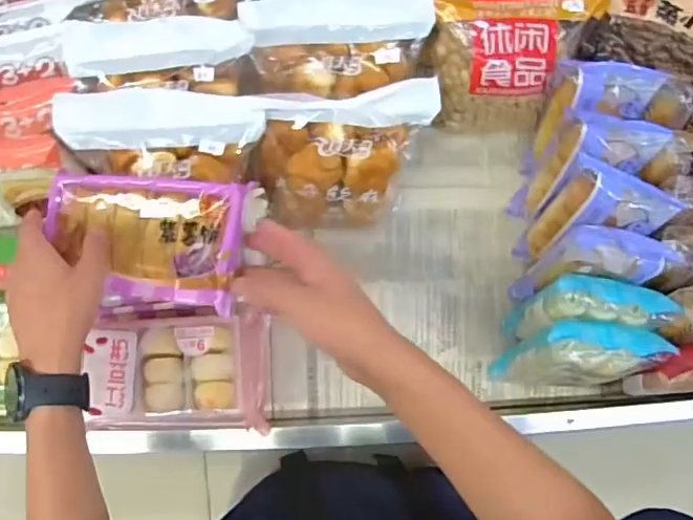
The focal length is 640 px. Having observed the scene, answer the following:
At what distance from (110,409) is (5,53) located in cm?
36.1

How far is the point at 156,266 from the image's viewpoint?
543mm

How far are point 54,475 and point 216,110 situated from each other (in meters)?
0.321

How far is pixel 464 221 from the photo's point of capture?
2.379 ft

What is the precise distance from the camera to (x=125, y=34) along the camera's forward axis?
1.746 feet

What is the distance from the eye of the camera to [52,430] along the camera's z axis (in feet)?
1.328

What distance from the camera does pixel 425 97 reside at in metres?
0.563

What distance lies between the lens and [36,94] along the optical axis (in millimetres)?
552

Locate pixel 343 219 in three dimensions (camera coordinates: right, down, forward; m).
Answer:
(-0.003, -0.042, 0.667)

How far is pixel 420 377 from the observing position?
432mm

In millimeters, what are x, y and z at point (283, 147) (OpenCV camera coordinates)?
(-58, -106, 594)

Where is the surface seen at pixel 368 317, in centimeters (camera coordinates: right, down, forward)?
(1.6, 4.0, 44.8)

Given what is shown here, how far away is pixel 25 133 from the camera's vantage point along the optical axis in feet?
1.846

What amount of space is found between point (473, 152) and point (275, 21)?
0.947 ft

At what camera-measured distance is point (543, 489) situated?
1.361 ft
